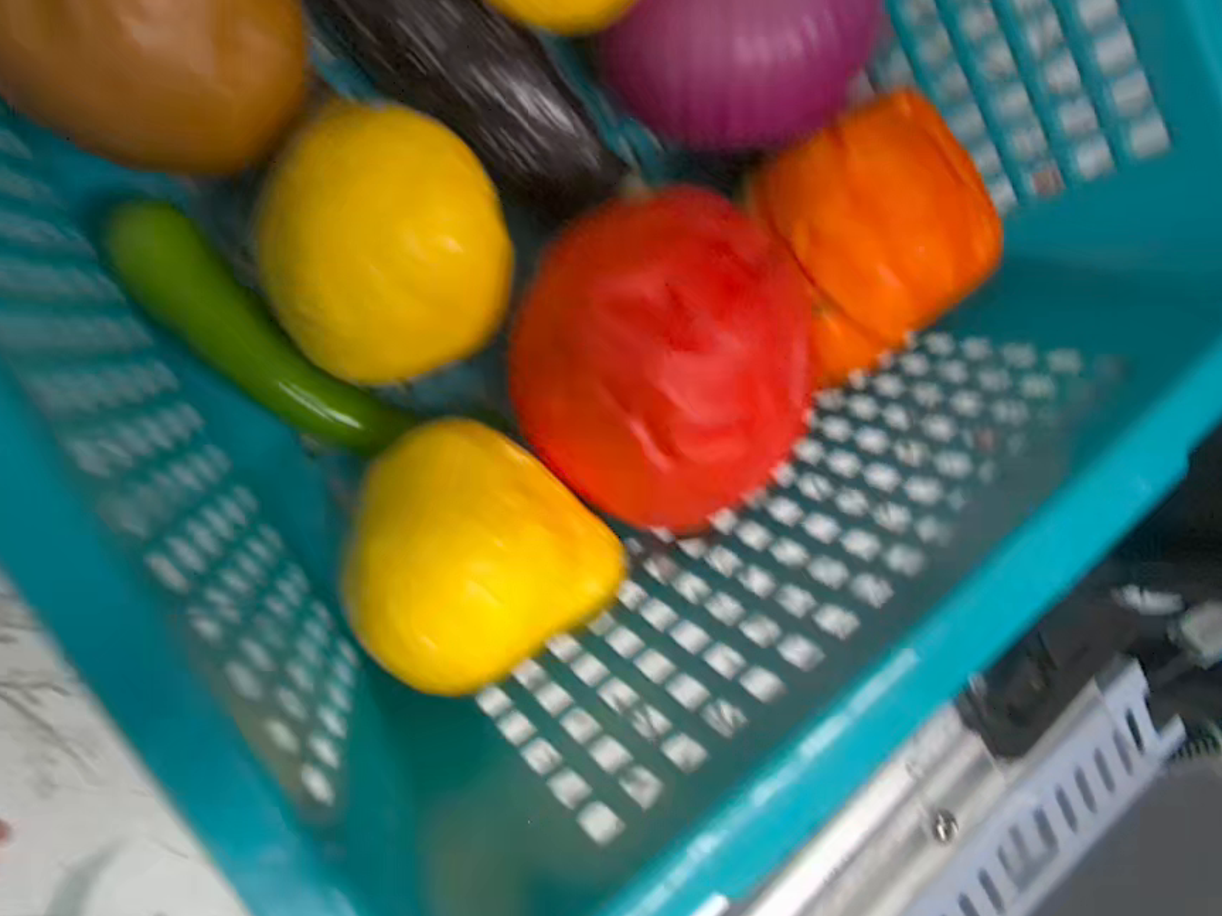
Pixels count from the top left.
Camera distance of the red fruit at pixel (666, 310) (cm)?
19.8 centimeters
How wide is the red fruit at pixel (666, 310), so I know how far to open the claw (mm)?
67 millimeters
